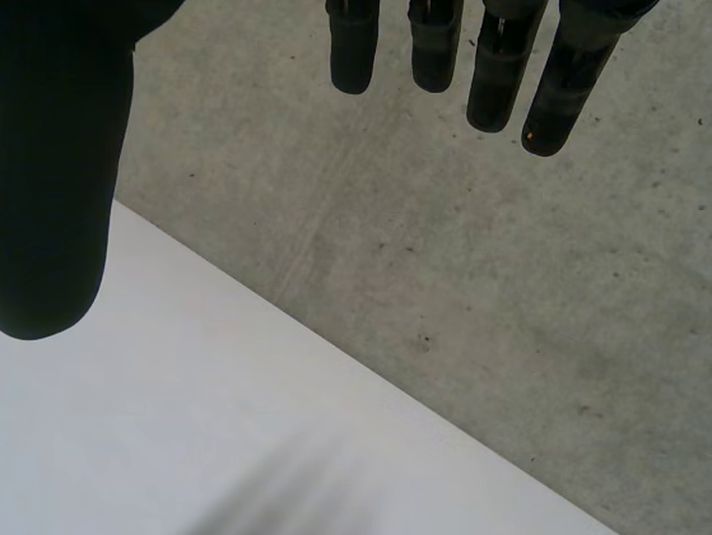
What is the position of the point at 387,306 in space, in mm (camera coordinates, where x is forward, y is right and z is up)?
(673, 42, -52)

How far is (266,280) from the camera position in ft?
2.379

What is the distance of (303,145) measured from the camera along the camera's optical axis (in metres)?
0.692

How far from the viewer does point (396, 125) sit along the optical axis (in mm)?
650

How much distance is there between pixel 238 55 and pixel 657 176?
1.842 ft

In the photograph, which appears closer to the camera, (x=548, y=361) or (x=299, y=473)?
(x=299, y=473)

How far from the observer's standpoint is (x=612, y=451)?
0.603 meters

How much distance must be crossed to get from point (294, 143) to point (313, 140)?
2.9cm

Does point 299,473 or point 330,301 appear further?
point 330,301

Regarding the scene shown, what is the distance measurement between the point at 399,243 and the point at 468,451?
269mm

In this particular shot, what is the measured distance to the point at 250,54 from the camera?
705 mm

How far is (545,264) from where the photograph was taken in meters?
0.610

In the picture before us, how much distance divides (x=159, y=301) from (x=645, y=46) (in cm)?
60.8

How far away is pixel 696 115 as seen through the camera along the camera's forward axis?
1.812 ft

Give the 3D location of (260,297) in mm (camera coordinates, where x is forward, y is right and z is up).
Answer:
(710, -136, -43)

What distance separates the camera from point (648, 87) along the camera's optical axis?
0.563 meters

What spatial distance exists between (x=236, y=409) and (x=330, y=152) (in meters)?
0.376

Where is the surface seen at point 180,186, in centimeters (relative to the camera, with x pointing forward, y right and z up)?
(75.8, -27.0, 12.4)

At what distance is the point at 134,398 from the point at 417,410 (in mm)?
362

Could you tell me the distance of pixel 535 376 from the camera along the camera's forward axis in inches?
24.51
